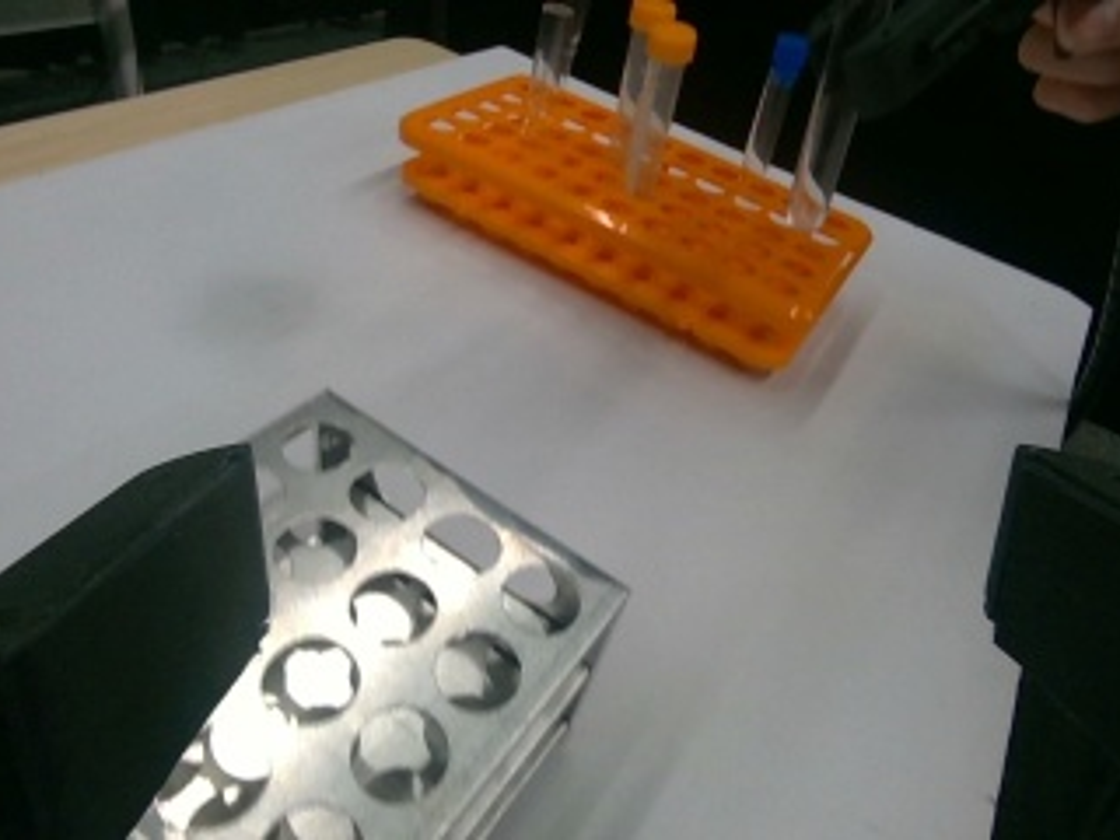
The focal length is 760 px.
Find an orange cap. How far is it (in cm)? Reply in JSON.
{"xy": [673, 36], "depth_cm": 32.8}
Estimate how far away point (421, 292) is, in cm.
37.6
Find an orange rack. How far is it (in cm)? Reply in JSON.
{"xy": [694, 253], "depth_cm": 36.1}
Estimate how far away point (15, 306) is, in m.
0.316
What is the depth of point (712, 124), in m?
0.695
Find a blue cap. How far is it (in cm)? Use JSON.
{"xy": [789, 47], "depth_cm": 35.8}
